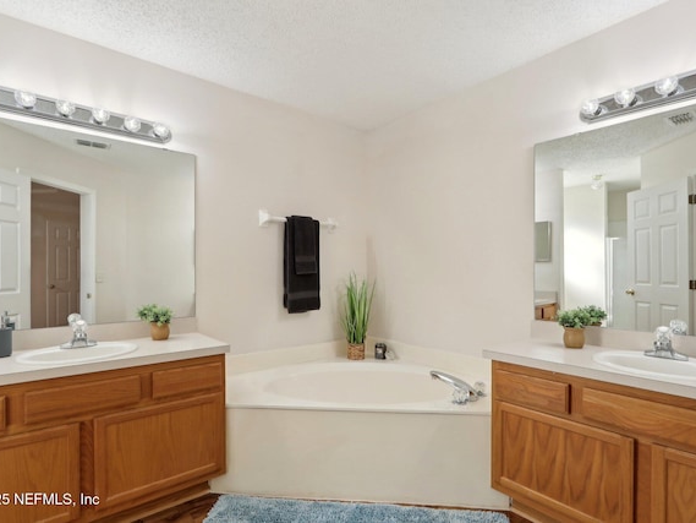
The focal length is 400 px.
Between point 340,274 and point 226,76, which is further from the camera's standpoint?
point 340,274

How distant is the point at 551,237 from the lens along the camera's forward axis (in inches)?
90.7

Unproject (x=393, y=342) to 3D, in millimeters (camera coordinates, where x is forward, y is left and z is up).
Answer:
(3265, -368, -653)

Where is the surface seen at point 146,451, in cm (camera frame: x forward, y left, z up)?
(195, 96, -91)

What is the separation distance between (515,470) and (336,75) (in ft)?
8.03

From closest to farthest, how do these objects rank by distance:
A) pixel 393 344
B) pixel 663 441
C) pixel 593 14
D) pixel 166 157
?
pixel 663 441
pixel 593 14
pixel 166 157
pixel 393 344

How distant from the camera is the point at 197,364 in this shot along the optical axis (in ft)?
6.97

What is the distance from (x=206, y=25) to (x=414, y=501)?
2691 millimetres

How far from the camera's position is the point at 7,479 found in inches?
63.4

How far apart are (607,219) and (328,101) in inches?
78.2

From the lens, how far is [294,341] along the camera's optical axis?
3.09 metres

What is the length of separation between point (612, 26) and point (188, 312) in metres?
2.87

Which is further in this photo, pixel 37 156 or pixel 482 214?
pixel 482 214

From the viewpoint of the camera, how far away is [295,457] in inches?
87.1

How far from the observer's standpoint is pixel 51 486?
5.58ft

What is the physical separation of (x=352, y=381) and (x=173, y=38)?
2447mm

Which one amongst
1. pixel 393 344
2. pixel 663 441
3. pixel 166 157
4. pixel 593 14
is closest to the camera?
pixel 663 441

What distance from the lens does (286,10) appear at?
1.95 meters

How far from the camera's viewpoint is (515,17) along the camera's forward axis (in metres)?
1.99

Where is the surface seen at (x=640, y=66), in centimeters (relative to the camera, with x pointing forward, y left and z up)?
(196, -144, 96)

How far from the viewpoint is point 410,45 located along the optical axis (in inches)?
88.5

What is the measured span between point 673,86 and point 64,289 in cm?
315

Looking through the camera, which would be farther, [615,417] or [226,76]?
[226,76]
